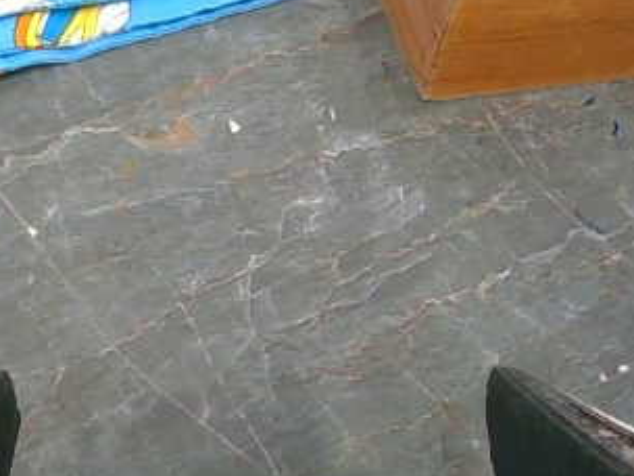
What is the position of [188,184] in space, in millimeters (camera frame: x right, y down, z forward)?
(-40, -16, 251)

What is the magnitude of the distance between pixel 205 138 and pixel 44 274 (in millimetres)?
68

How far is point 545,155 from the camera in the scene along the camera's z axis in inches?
10.73

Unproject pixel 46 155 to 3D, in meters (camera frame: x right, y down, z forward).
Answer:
(-0.085, -0.026, 0.251)

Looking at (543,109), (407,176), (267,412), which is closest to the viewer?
(267,412)

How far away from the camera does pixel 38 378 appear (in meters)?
0.21

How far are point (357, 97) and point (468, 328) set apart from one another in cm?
9.1

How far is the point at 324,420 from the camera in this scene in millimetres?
213

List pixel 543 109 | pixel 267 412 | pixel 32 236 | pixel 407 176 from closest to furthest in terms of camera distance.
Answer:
pixel 267 412
pixel 32 236
pixel 407 176
pixel 543 109

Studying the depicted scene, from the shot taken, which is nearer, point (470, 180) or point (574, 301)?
point (574, 301)

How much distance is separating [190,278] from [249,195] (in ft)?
0.11

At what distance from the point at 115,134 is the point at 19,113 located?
0.03 metres

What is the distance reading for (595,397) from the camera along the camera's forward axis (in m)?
0.23

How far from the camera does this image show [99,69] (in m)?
0.27

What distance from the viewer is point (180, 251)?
0.24 metres

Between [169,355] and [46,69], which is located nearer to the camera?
[169,355]

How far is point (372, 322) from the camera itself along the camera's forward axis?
0.23 metres

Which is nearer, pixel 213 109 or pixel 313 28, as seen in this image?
pixel 213 109

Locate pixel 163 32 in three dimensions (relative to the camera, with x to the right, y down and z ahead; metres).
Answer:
(-0.054, -0.072, 0.285)

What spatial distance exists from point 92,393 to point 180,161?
81 millimetres

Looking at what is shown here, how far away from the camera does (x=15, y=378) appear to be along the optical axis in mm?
210

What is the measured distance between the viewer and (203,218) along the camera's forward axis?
0.802 ft
